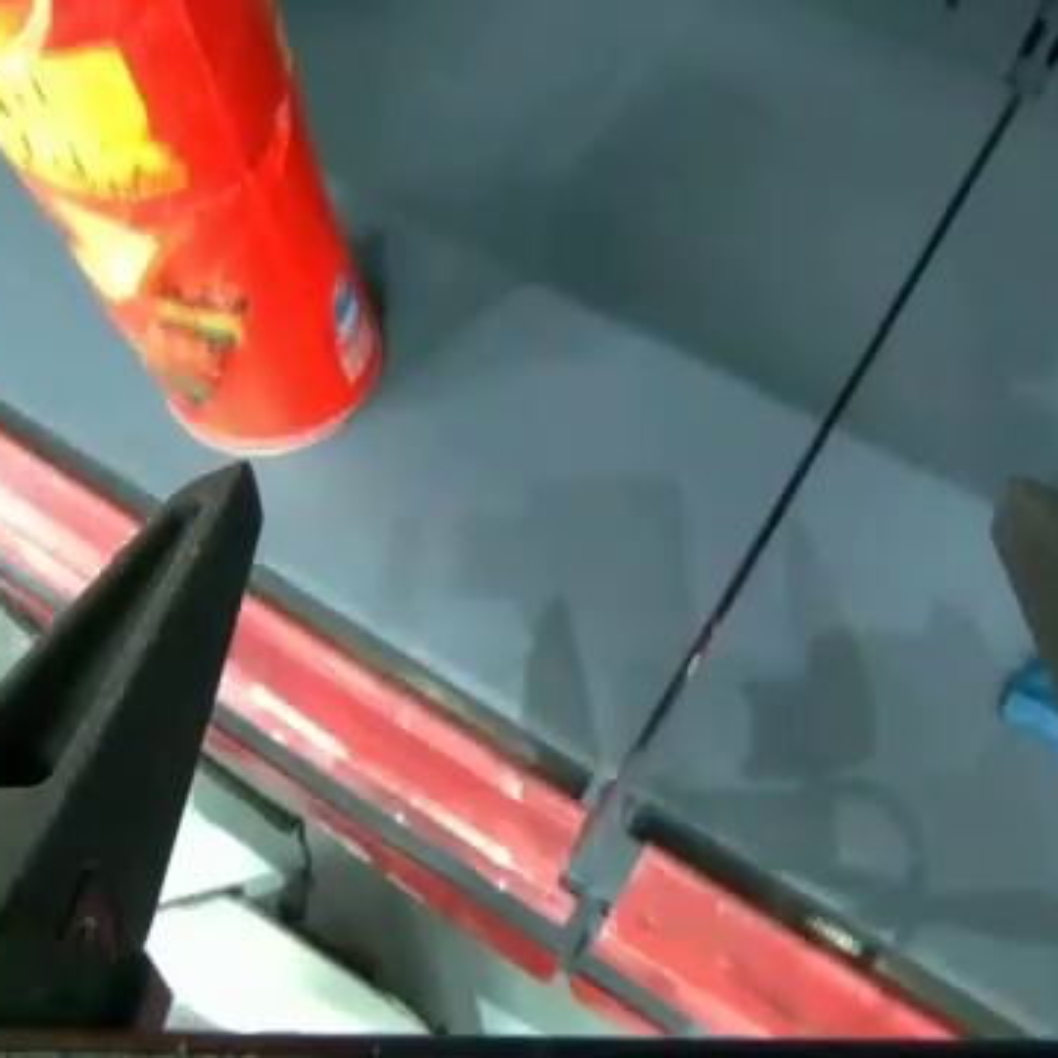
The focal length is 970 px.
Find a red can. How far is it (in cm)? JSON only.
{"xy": [130, 92], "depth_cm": 17.3}
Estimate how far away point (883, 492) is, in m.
0.287
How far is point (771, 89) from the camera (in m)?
0.358
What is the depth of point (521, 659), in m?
0.263
